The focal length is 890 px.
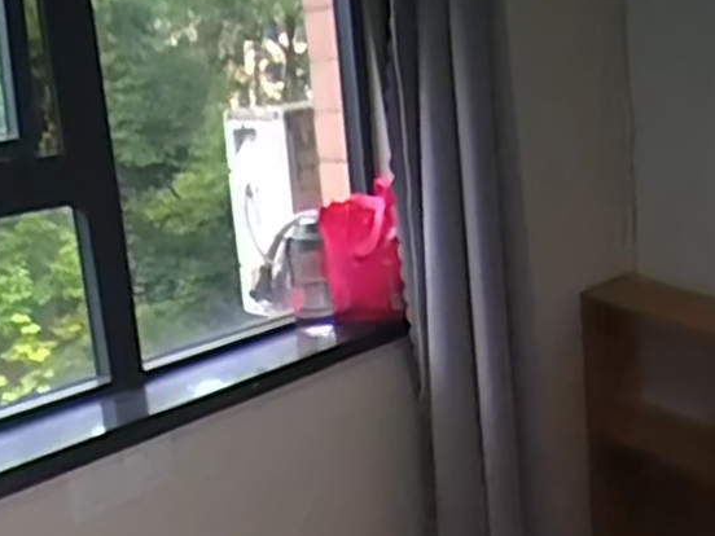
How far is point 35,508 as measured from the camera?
122.7 centimetres

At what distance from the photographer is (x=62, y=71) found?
4.468 feet

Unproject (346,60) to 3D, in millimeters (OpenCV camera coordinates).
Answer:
(-23, -431, 1834)

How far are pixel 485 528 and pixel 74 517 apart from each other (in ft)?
2.92

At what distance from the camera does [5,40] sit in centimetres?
139.5

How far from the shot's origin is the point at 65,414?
1.39 m

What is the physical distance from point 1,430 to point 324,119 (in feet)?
3.21

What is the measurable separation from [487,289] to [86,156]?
78.5 cm

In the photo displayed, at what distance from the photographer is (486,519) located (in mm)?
1819

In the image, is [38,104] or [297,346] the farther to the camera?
[297,346]

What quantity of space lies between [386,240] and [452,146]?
8.27 inches

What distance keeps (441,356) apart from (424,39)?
0.59 meters

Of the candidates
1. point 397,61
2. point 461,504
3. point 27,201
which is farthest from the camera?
point 461,504

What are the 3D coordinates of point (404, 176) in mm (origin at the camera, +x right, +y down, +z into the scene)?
(87, -168, 1635)

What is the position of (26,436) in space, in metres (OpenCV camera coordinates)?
(-0.500, 0.255, 1.353)

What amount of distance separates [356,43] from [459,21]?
26.1 cm

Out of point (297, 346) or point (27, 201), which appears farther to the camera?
point (297, 346)

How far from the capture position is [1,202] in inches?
50.42

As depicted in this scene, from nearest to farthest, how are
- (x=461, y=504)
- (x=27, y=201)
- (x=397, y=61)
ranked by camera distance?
(x=27, y=201) → (x=397, y=61) → (x=461, y=504)

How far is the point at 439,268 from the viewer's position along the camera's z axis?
5.442 feet

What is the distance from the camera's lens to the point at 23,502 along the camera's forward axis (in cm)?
121.5

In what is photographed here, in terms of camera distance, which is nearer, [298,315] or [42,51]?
[42,51]

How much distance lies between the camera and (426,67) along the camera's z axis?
5.281 feet
